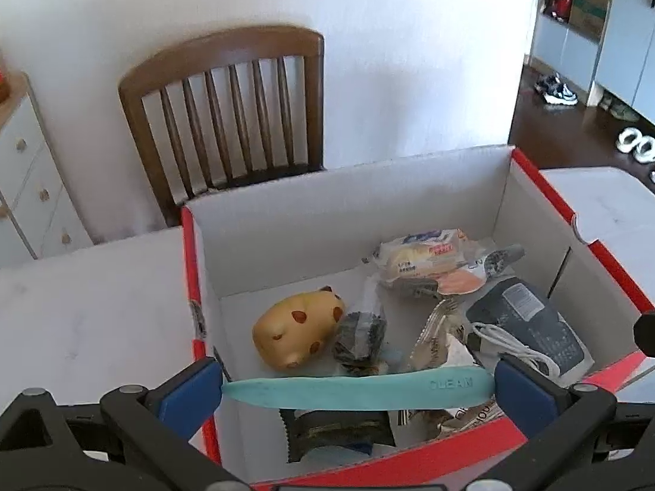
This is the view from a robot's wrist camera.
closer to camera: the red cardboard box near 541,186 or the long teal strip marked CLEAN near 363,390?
long teal strip marked CLEAN
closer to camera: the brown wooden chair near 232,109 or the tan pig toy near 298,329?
tan pig toy
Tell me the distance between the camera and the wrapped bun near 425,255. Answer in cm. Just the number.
33.7
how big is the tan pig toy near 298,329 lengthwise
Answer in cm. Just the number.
7.4
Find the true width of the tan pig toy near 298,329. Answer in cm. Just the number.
4.7
